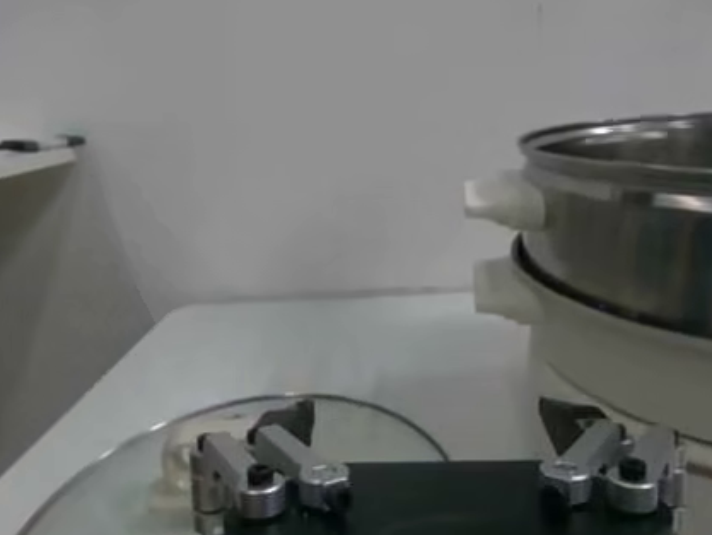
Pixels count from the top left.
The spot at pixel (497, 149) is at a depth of 65.2 cm.
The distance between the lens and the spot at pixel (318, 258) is 71.8 cm.
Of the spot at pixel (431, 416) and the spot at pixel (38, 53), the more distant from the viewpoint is the spot at pixel (38, 53).
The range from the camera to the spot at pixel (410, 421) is 44.1 cm.
